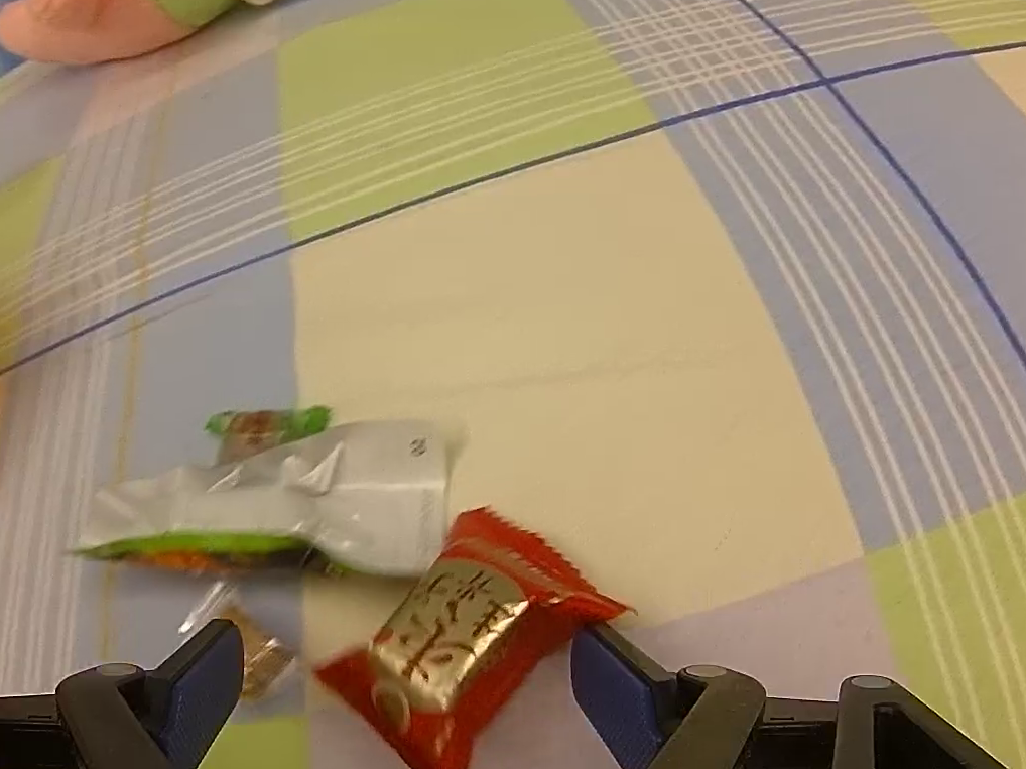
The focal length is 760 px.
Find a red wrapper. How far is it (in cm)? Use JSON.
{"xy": [500, 601], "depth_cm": 16.3}
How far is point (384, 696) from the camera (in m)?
0.16
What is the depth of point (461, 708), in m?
0.16
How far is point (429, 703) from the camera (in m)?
0.16
